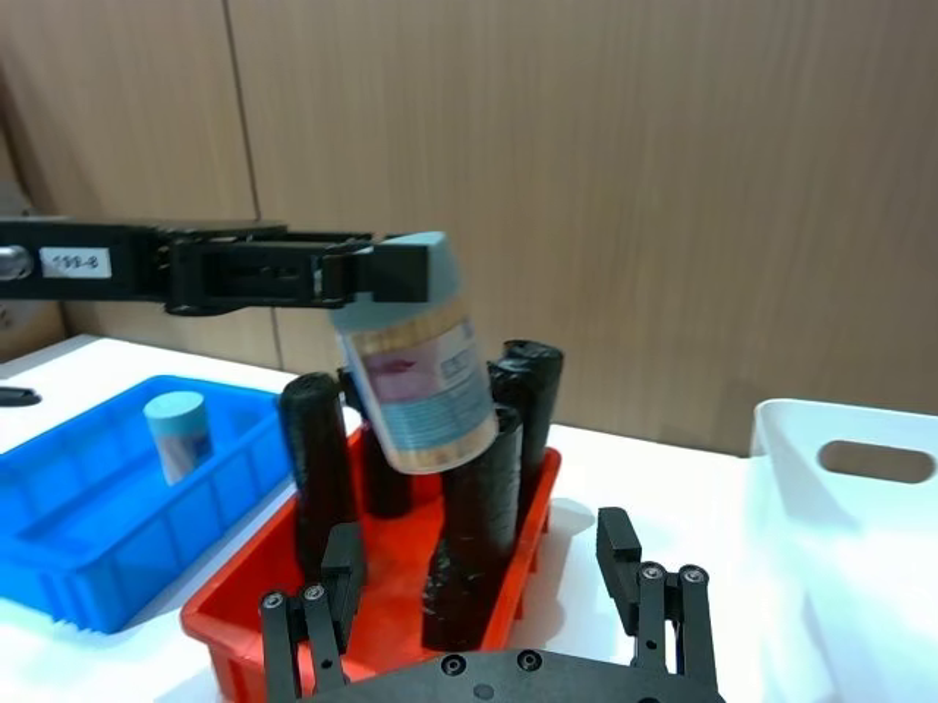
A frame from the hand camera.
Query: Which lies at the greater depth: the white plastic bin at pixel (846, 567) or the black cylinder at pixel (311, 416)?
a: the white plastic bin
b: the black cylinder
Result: a
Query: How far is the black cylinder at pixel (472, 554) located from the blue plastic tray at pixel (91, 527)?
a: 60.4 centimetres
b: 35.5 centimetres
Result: b
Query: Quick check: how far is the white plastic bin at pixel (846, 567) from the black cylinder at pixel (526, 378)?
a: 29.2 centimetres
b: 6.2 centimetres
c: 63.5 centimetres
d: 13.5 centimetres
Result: a
